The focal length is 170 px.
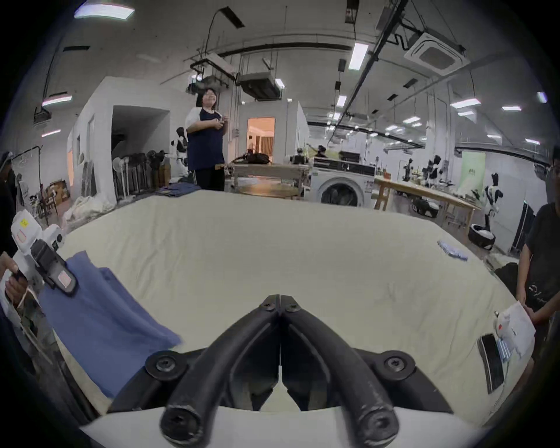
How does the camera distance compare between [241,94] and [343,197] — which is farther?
[241,94]

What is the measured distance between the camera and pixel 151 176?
3.710m

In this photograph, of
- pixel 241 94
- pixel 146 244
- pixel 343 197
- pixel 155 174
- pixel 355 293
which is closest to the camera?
pixel 355 293

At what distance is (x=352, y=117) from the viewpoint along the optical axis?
6.586m

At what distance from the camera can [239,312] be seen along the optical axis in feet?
0.839

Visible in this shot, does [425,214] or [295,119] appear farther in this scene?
[295,119]

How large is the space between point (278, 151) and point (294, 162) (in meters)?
3.684

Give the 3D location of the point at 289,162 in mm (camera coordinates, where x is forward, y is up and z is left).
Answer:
(2804, 1088, -170)

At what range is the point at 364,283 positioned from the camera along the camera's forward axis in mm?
339

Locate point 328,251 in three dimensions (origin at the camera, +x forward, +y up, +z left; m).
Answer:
(0.465, -0.081, -0.142)

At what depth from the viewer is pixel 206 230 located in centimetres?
53.5

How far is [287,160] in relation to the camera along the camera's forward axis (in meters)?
2.808

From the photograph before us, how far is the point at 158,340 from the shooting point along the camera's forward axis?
0.171 meters

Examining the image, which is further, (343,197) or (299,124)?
(299,124)

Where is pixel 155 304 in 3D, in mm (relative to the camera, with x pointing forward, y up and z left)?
(233, -154, 238)

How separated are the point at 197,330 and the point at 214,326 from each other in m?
0.030

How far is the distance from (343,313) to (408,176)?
22.674 ft

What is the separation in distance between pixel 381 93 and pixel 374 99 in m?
0.568

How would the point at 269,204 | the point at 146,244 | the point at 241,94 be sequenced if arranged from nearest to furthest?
the point at 146,244 → the point at 269,204 → the point at 241,94

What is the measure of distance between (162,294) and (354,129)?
29.876 feet

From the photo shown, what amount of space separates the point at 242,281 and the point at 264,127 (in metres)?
6.964

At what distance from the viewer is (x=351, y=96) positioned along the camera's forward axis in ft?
16.037

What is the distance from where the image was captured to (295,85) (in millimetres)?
6234
